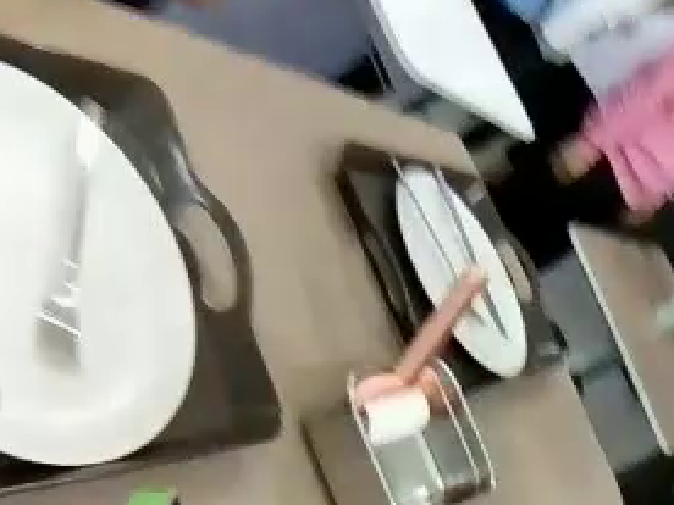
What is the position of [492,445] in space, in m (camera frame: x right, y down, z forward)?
(0.161, 0.203, 0.904)

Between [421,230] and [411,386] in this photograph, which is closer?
[411,386]

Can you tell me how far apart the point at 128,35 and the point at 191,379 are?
0.299m

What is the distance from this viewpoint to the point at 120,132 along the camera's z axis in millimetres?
628

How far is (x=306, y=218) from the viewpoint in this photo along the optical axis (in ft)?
2.643

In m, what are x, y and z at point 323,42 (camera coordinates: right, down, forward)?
(-0.055, -0.748, 3.104)

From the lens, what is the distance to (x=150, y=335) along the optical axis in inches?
21.25

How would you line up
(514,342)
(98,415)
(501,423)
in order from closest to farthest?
(98,415) < (501,423) < (514,342)

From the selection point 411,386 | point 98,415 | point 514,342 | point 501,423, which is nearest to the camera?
point 98,415

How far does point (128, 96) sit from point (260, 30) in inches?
86.67

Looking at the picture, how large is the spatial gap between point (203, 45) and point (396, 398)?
1.212 feet

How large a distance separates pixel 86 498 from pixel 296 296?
0.306m

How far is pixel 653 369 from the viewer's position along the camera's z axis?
2.153 meters

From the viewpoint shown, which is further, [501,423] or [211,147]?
[501,423]

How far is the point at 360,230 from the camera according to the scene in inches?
34.54

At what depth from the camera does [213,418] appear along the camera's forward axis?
1.881ft

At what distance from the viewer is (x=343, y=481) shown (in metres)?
0.625

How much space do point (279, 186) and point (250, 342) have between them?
0.698 feet

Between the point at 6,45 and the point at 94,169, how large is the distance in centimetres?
10.1

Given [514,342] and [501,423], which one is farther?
[514,342]

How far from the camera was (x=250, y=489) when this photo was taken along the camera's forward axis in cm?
57.5

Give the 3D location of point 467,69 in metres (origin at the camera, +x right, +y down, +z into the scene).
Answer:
(0.230, -0.328, 1.550)

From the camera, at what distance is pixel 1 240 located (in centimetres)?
48.5
